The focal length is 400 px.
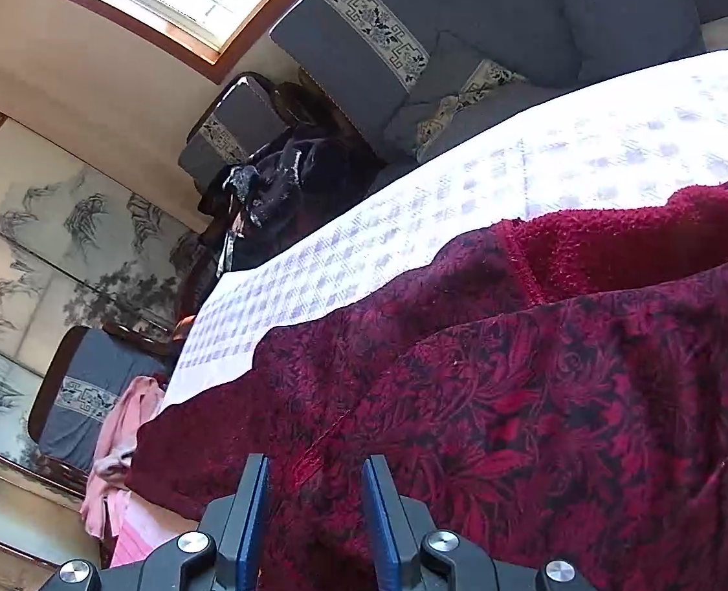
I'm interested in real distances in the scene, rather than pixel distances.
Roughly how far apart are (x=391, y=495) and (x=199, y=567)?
1.97 inches

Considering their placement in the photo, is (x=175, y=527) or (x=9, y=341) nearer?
(x=175, y=527)

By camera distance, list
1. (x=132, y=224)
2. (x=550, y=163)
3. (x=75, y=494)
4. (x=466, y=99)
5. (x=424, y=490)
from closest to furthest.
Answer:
(x=424, y=490) < (x=550, y=163) < (x=466, y=99) < (x=75, y=494) < (x=132, y=224)

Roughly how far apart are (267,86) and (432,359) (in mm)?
1285

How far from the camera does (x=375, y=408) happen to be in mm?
176

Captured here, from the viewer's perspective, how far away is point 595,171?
20.3cm

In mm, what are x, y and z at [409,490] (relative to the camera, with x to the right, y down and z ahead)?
(20, 75, 142)

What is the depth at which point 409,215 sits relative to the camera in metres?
0.317

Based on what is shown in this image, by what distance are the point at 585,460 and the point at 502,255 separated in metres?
0.110

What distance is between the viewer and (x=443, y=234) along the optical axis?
0.273 m

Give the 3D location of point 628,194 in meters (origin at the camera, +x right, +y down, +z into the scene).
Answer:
(0.145, -0.061, 0.179)

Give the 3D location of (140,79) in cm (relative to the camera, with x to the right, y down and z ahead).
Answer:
(-83.8, -91.5, 124.6)

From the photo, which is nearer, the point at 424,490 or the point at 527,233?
the point at 424,490

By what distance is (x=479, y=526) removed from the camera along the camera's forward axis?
4.75 inches

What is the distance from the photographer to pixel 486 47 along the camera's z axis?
31.69 inches

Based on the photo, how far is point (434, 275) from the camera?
0.712 ft

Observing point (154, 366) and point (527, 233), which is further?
point (154, 366)

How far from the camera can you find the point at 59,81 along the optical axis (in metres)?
1.199

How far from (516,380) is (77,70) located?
190.9 cm

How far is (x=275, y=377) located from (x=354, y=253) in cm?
13.3

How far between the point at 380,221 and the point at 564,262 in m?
0.198

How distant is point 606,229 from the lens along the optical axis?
6.17 inches

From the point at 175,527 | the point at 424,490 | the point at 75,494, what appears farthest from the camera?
the point at 75,494
